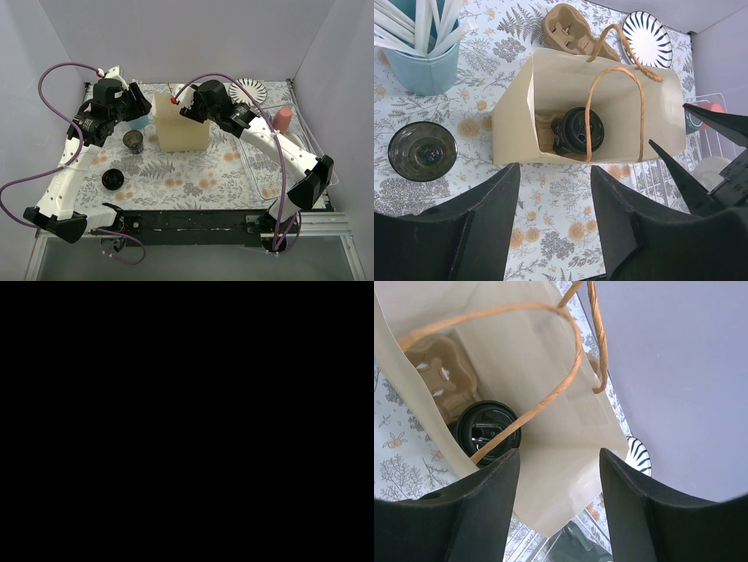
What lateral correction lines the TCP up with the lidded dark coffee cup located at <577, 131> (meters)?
0.037 meters right or so.
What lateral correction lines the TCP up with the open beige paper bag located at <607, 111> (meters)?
0.098 meters right or so.
